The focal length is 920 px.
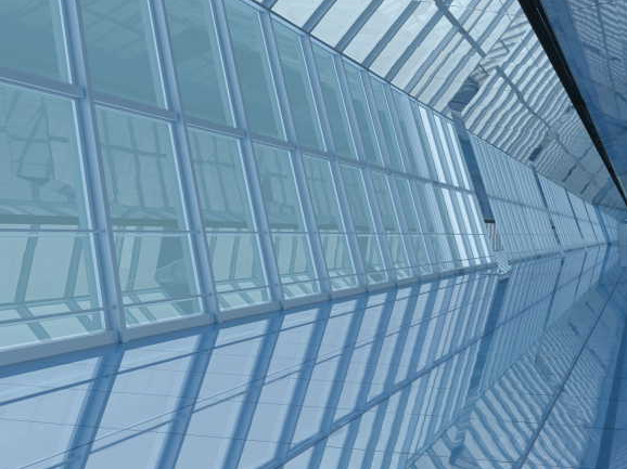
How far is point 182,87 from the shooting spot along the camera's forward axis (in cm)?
3714

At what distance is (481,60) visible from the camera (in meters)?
15.5

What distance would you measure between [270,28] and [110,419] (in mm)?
10397

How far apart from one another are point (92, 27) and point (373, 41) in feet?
93.1

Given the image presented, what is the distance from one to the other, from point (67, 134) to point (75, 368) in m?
35.0

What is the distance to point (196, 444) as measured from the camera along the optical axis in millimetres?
5009

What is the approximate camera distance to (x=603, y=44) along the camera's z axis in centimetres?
1320

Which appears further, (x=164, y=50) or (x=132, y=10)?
(x=132, y=10)

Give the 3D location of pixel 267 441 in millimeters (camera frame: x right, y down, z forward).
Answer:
(-212, 949, 5092)

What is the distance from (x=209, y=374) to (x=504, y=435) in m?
2.62

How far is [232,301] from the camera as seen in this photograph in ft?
109

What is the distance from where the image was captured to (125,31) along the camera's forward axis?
40.3 m

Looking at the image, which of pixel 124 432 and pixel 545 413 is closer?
pixel 124 432

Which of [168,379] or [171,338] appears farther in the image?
[171,338]

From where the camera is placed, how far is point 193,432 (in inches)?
208

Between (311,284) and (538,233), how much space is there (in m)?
15.2

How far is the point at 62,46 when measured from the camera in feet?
139

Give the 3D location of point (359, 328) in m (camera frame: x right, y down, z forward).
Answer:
(0.50, 0.93, 10.53)

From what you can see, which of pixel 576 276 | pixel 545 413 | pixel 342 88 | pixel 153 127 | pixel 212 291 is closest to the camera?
pixel 545 413

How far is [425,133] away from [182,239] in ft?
42.4

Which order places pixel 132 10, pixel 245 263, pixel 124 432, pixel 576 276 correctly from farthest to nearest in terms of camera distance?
pixel 132 10 → pixel 245 263 → pixel 576 276 → pixel 124 432

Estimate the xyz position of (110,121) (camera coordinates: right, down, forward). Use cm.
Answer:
(-844, -462, 3931)

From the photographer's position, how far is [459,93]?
21.6 meters
